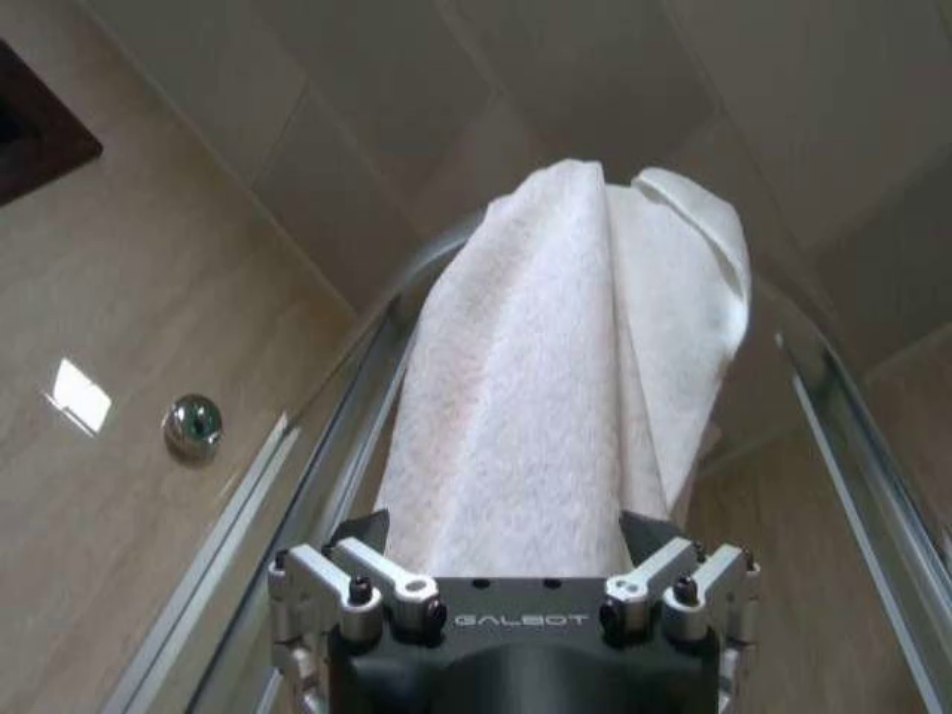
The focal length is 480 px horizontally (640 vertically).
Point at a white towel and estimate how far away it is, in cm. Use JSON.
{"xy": [580, 333], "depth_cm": 32.9}
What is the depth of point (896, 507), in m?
0.52
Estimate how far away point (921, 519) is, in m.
0.50
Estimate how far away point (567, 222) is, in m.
0.50
